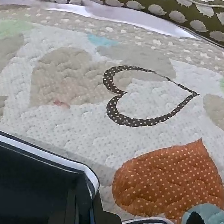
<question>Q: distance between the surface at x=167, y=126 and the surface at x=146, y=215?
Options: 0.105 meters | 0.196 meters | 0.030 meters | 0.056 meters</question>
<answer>0.105 meters</answer>
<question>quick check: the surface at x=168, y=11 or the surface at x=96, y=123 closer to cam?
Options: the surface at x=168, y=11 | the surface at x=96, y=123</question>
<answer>the surface at x=96, y=123</answer>
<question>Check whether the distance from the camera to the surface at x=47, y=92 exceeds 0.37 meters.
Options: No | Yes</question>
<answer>No</answer>
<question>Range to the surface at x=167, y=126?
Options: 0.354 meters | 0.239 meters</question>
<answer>0.239 meters</answer>
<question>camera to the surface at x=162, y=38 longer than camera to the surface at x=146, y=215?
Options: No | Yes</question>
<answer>Yes</answer>
